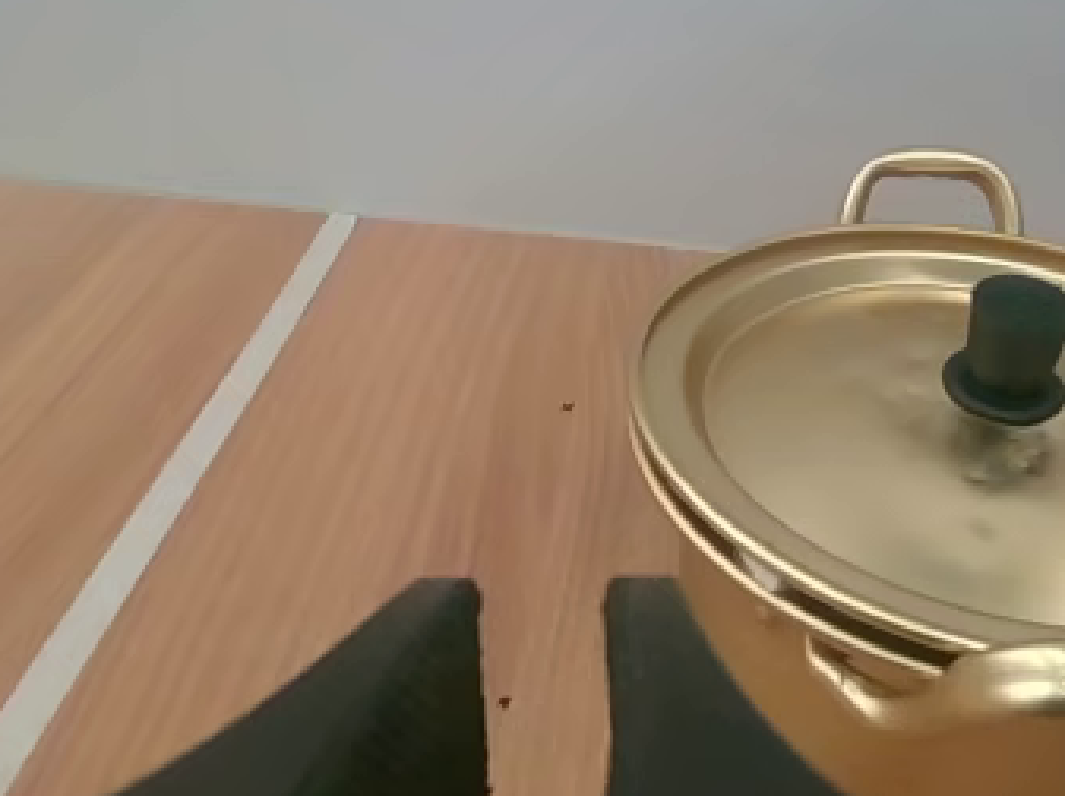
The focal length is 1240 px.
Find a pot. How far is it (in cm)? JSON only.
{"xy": [1034, 753], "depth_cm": 23.2}
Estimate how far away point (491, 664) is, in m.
0.298
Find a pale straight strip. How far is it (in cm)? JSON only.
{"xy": [153, 519], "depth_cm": 33.3}
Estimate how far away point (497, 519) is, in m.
0.346
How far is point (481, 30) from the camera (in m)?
0.451
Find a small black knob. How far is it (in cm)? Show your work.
Location: (1009, 349)
Endpoints: (995, 421), (1031, 277)
Size in pixels = √((1031 − 995)² + (421 − 277)²) = 148 px
Real size ≈ 3.3 cm
Distance = focal length × real size / size in pixels = 1240 × 3.3 / 148 = 27.6 cm
